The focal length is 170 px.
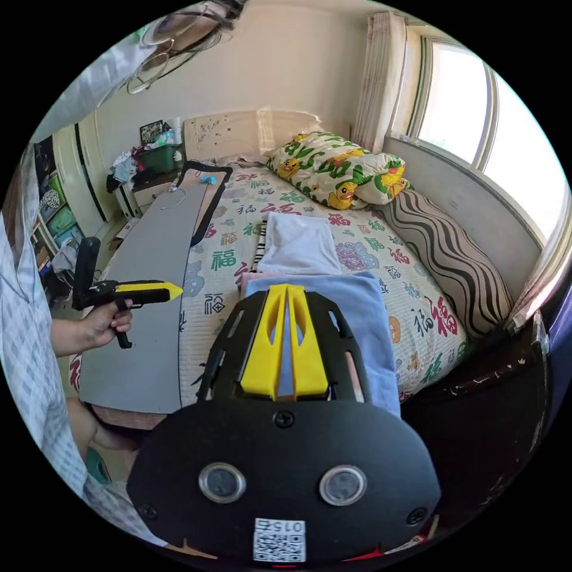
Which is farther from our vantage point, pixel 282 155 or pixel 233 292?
pixel 282 155

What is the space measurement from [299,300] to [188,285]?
542 mm

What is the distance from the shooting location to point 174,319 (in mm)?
440

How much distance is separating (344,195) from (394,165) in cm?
37.7

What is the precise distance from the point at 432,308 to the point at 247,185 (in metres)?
1.323

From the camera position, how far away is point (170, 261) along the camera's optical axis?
1.904 ft

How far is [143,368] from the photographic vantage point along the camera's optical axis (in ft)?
1.102

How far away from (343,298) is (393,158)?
96.6 cm

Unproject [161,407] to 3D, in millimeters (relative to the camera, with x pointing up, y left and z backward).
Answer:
(-297, 317, -290)

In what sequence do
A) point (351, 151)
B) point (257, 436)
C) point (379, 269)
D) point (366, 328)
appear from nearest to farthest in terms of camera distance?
point (257, 436)
point (366, 328)
point (379, 269)
point (351, 151)

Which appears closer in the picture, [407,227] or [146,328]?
[146,328]

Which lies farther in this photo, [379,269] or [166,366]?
[379,269]

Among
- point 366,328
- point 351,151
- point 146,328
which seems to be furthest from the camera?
point 351,151

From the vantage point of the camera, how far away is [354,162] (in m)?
0.731

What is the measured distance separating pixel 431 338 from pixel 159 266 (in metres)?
1.040

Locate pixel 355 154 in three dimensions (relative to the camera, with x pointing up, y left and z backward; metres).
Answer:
(0.889, -0.456, -0.830)

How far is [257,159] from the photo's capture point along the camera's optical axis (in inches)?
56.16

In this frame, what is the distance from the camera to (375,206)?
93.2cm

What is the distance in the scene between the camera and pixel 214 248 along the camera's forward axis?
2.096 ft

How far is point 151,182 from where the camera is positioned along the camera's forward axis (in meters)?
1.252

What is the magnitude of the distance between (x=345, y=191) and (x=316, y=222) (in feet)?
0.972

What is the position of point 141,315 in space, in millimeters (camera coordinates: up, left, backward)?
(-84, 475, -427)

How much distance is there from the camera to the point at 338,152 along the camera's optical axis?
88.6cm
